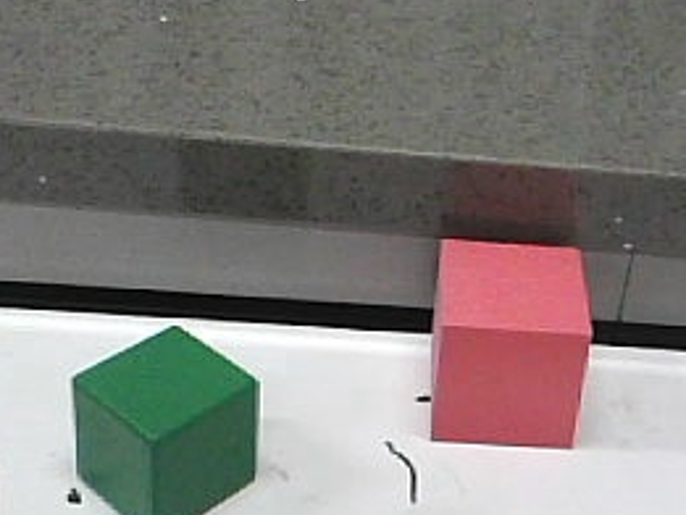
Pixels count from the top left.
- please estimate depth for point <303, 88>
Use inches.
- 22.8 inches.
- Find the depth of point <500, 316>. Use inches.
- 19.8 inches.
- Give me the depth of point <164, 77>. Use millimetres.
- 580 millimetres.
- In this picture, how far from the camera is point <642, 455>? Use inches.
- 20.8 inches.
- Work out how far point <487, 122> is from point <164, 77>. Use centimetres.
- 14.5 centimetres.
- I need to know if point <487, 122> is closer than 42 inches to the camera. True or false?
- True.
